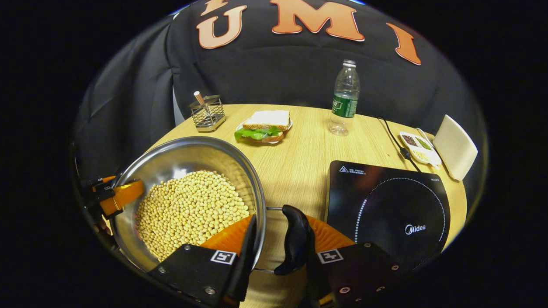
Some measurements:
> Which is further off, the spot at pixel 265,130 or the spot at pixel 276,105?
The spot at pixel 276,105 is more distant.
> Which is nearer in depth, the spot at pixel 320,134 or the spot at pixel 303,60?
It looks like the spot at pixel 320,134 is nearer.
> Please compute the straight-line distance between the spot at pixel 337,139 and the spot at pixel 328,153. No need to be exact.
Estimated: 0.07 m.
